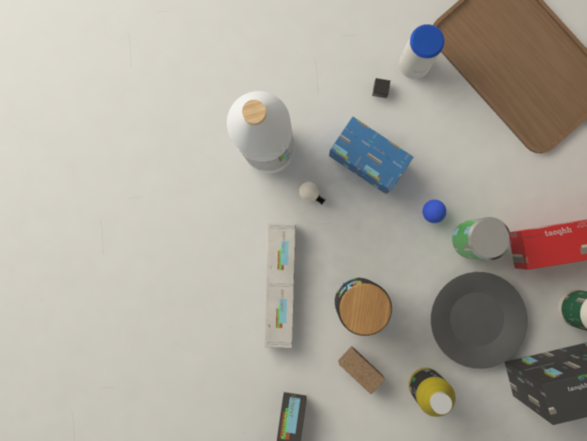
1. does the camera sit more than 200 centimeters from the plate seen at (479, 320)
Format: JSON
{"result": false}
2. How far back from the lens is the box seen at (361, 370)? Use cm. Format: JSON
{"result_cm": 109.7}
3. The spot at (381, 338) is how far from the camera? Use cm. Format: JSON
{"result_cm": 114.1}
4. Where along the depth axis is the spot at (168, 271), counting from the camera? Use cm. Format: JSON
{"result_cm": 115.6}
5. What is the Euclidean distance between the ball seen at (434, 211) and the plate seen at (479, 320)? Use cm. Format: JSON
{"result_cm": 20.1}
